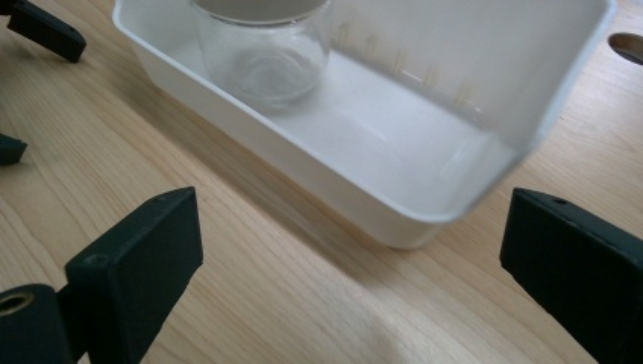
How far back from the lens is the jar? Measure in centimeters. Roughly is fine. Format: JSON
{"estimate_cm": 17}
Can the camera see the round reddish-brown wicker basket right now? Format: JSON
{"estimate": false}
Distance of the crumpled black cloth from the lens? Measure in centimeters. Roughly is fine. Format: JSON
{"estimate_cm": null}
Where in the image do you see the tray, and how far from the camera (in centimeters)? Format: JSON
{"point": [393, 217], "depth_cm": 13}
